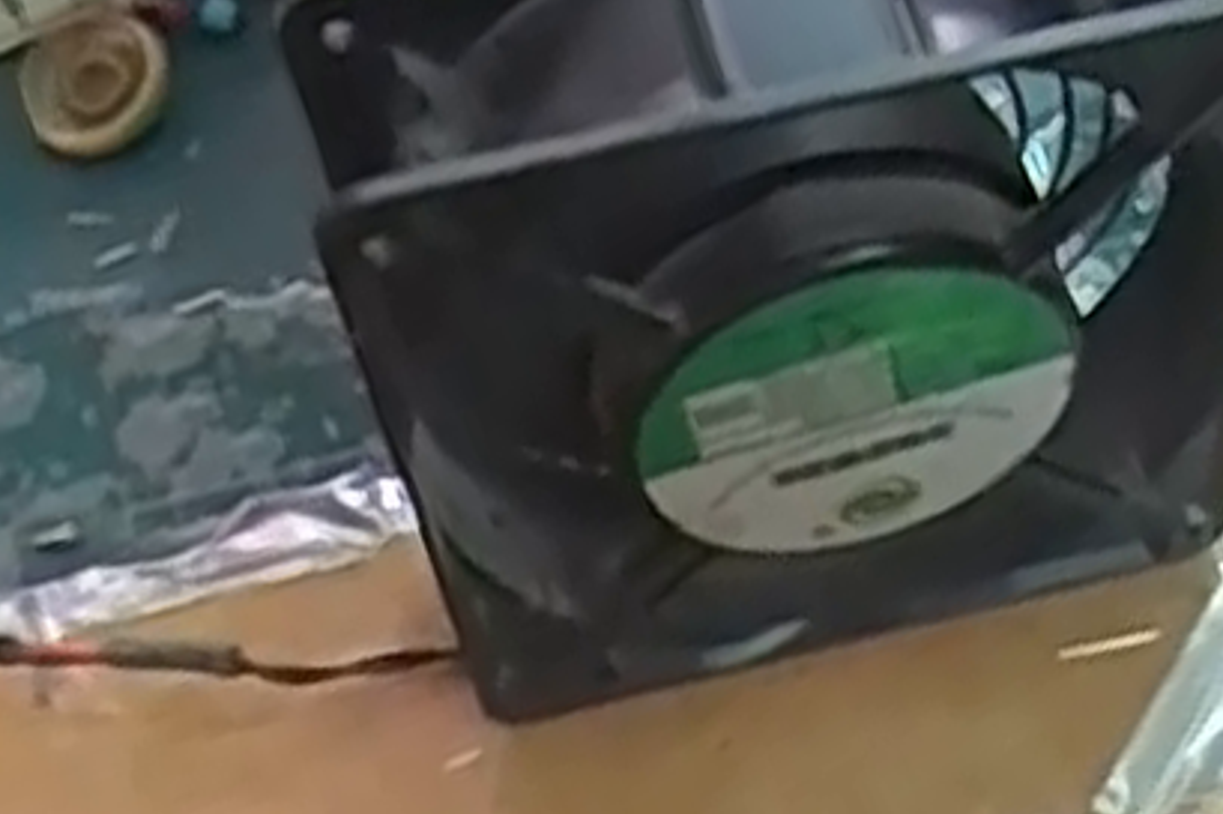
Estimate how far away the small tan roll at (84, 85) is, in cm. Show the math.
Endpoints: (17, 81), (171, 81)
Physical size ≈ 2.9 cm
Apparent size = 171 − 17 = 154 px
Focal length ≈ 2130 px
Depth = focal length × physical size / apparent size = 2130 × 2.9 / 154 = 40.1 cm
